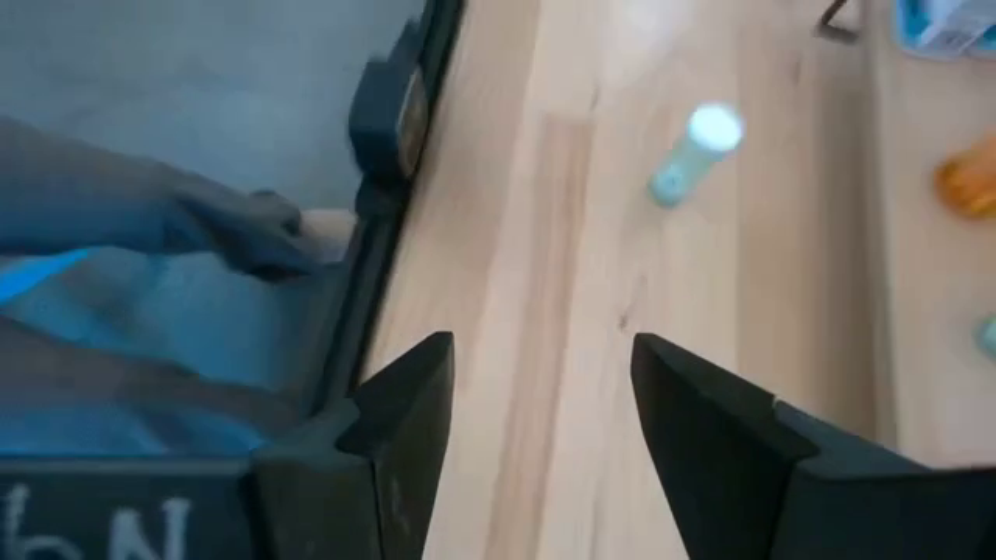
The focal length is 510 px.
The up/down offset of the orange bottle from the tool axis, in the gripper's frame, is 0.7 inches up.
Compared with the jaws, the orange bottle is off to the right.
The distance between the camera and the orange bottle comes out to 10.0 inches.
